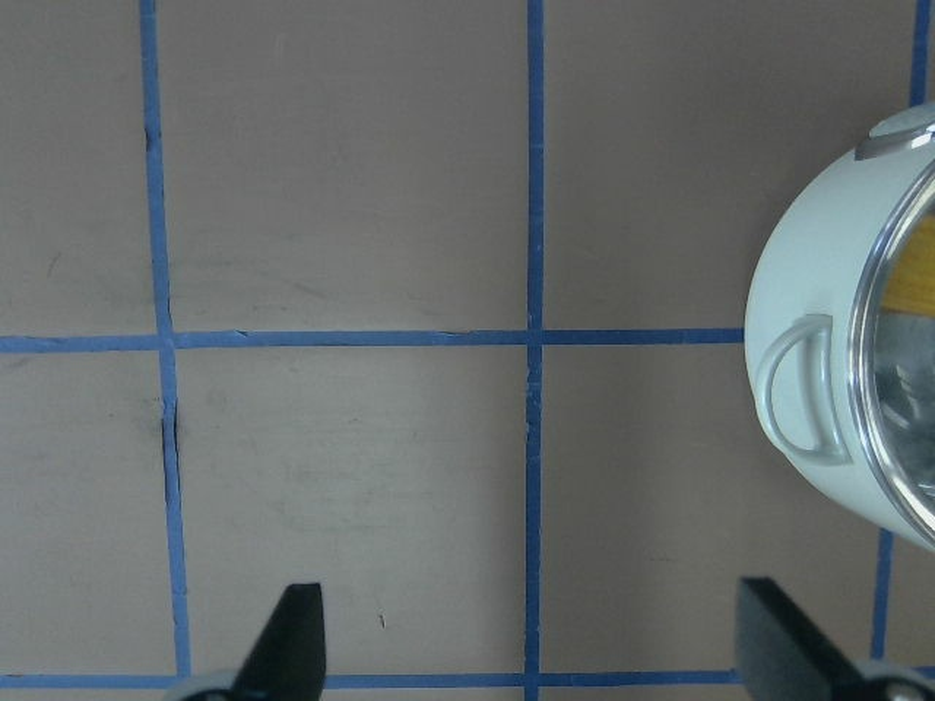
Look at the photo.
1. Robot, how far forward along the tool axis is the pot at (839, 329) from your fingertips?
Something like 16.1 centimeters.
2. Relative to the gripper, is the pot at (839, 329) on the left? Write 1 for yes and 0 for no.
0
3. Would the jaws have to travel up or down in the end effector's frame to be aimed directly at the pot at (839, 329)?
The gripper should go up.
